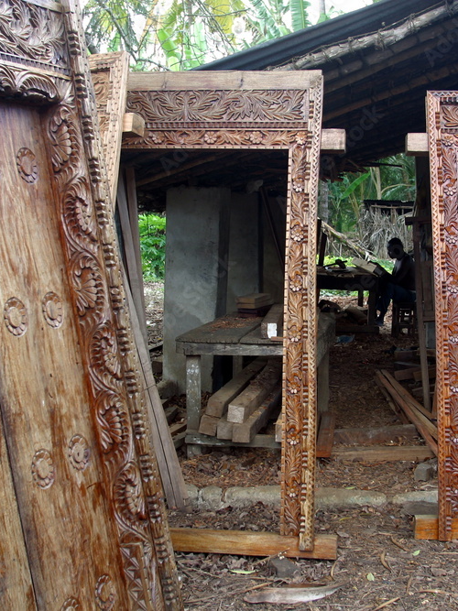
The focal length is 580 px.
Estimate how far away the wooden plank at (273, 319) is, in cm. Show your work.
Endpoints: (274, 304), (273, 340)
Physical span ≈ 31.3 cm
Apparent span = √((274 − 273)² + (340 − 304)²) = 36 px
Distance = focal length × physical span ÷ apparent span = 580 × 31.3 ÷ 36 = 504.3 cm
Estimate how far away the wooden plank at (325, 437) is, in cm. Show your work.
Endpoints: (327, 411), (323, 458)
Physical span ≈ 41.6 cm
Apparent span = √((327 − 323)² + (458 − 411)²) = 47 px
Distance = focal length × physical span ÷ apparent span = 580 × 41.6 ÷ 47 = 513.4 cm
